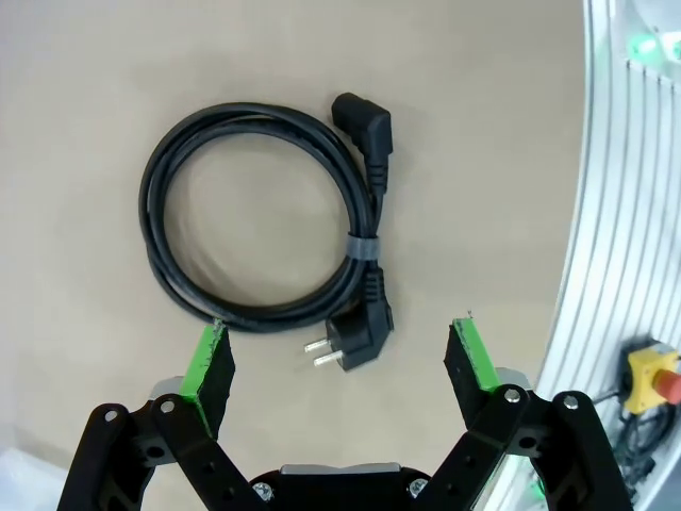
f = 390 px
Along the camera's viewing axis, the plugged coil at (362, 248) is 221 millimeters out.
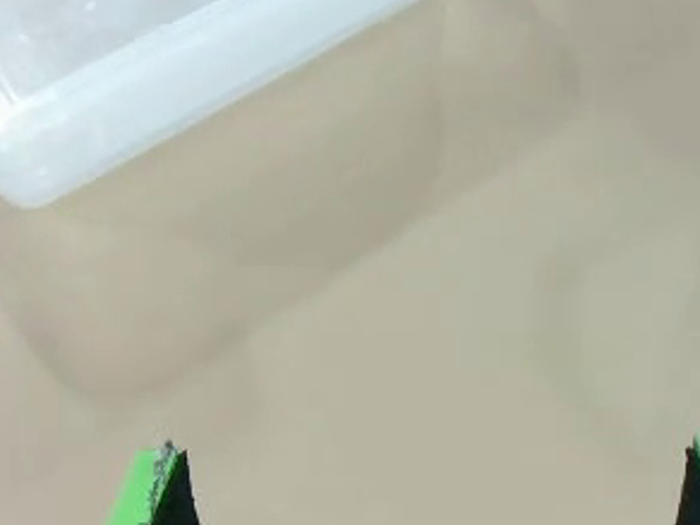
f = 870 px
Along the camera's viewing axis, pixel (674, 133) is 487 millimeters out.
